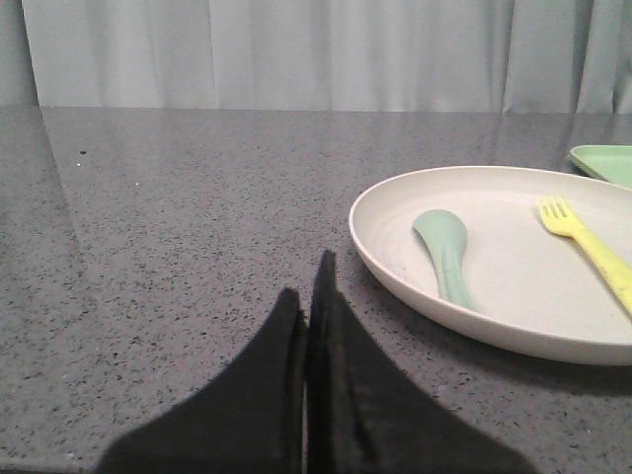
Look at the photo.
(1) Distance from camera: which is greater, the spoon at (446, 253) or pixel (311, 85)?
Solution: Pixel (311, 85), I'd say.
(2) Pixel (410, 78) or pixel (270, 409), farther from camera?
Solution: Pixel (410, 78) is farther.
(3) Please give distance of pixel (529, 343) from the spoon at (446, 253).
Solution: Looks like 3.9in.
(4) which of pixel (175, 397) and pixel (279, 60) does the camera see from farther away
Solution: I think pixel (279, 60).
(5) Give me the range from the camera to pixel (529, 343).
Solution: Approximately 8.4in.
